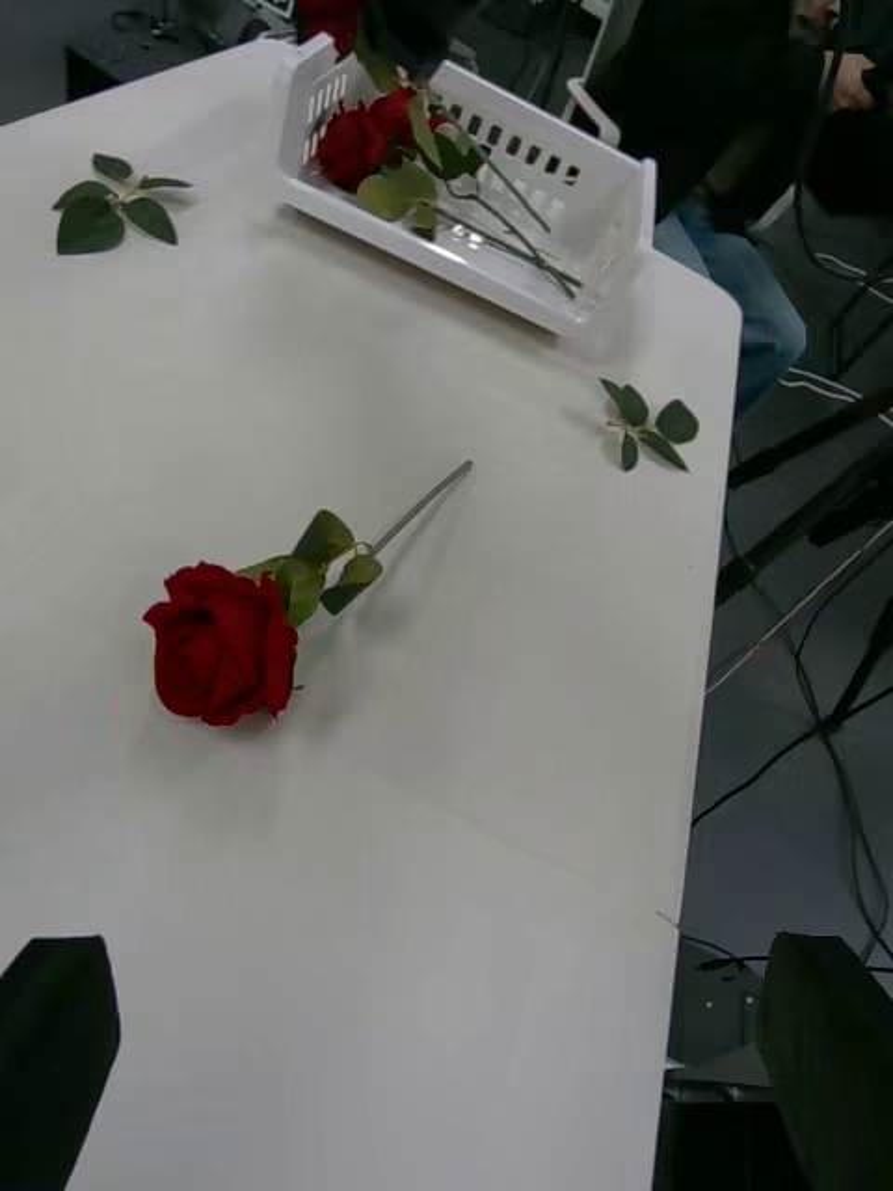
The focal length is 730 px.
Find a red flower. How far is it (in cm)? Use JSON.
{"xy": [343, 23], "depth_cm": 55.2}
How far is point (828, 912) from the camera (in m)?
1.425
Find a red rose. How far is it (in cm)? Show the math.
Pixel: (218, 646)
Endpoints: (209, 565), (237, 718)
Apparent size = sqrt((237 - 209)^2 + (718 - 565)^2) = 156 px
Actual size ≈ 7.6 cm
Depth = focal length * actual size / apparent size = 730 * 7.6 / 156 = 35.6 cm
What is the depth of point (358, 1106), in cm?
31.2
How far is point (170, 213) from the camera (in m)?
0.642
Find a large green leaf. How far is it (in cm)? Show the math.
Pixel: (82, 226)
Endpoints: (60, 225), (123, 225)
Apparent size = 123 - 60 = 63 px
Actual size ≈ 4.9 cm
Depth = focal length * actual size / apparent size = 730 * 4.9 / 63 = 56.8 cm
